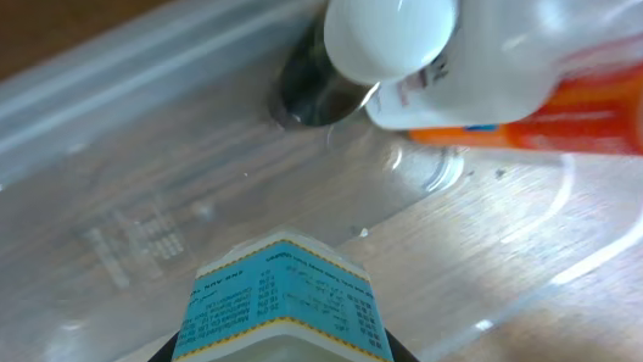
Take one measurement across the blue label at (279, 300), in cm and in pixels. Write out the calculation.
Physical span: about 3.9 cm
Edges: (190, 298), (374, 303)
Span in the image = sqrt((374 - 190)^2 + (303 - 298)^2) = 184 px
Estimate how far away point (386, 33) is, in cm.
10.0
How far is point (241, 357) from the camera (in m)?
0.065
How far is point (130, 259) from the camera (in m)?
0.210
